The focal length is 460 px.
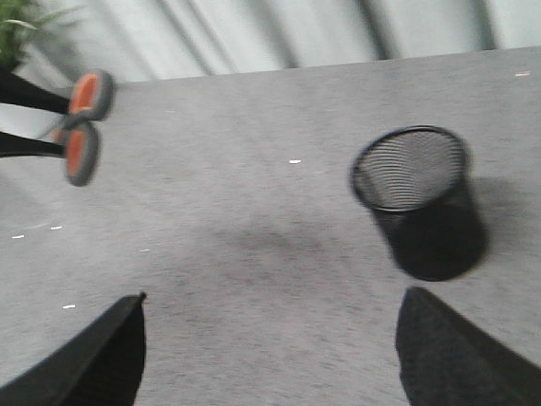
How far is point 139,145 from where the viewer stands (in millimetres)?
789

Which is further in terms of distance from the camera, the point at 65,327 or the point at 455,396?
the point at 65,327

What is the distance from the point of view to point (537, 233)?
14.63 inches

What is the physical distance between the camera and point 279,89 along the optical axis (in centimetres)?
70.9

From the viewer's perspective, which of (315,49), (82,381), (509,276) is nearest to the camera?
(82,381)

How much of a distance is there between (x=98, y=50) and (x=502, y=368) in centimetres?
104.3

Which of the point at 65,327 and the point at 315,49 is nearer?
the point at 65,327

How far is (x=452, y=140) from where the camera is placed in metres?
0.341

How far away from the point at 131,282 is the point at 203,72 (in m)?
0.464

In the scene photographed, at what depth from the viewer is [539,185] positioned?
40.0 centimetres

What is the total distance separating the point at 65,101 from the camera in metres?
0.343

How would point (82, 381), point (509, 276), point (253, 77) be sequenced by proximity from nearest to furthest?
1. point (82, 381)
2. point (509, 276)
3. point (253, 77)

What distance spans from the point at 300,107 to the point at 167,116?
11.00 inches

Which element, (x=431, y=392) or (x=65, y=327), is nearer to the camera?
(x=431, y=392)

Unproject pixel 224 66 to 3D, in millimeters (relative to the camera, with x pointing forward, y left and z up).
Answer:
(828, 82, 243)

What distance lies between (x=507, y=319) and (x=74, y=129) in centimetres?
33.0

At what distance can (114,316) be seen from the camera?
100 mm

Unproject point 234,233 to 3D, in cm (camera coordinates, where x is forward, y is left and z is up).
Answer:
(53.1, 4.1, -3.5)

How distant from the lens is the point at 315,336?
39.6cm

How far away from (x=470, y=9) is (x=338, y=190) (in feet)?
0.891

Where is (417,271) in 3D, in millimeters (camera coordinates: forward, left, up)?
(387, -122, -57)

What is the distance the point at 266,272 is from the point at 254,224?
7.5cm

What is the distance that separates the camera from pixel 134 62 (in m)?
0.949
